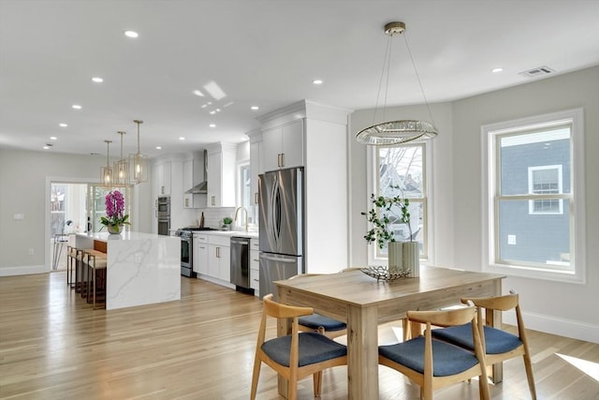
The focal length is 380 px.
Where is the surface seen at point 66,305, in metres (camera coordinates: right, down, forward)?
(-3.22, 1.46, 5.26)

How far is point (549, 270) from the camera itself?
13.3ft

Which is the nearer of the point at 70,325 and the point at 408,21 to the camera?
the point at 408,21

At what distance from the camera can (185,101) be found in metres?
4.70

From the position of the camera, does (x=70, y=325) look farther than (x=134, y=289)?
No

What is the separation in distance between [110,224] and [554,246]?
19.3 feet

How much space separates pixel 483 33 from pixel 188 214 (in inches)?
285

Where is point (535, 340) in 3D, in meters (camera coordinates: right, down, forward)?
(2.32, 1.38, 3.74)

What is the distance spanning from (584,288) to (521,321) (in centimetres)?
193

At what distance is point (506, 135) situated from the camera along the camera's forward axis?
444 cm

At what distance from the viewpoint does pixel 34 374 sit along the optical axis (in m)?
3.02

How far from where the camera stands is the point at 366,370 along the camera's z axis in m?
2.10

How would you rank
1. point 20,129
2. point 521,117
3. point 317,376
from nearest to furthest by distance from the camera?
point 317,376, point 521,117, point 20,129

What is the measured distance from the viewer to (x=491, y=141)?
452 centimetres

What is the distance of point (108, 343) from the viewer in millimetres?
3734

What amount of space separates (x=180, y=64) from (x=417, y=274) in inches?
110

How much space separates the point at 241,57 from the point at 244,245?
333 cm

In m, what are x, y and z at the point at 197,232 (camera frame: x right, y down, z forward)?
(-2.02, 0.64, 7.48)

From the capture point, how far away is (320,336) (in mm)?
2480

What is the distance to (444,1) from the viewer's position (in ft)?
8.19

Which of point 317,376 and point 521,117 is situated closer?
point 317,376

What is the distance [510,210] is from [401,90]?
6.15 feet

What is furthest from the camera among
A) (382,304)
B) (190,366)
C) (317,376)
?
(190,366)
